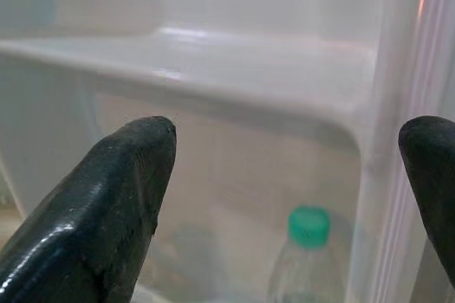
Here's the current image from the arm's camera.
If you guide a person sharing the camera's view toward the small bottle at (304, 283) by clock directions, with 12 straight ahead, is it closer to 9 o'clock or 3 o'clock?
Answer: 3 o'clock.
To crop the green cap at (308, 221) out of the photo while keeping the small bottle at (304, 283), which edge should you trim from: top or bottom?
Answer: Top.
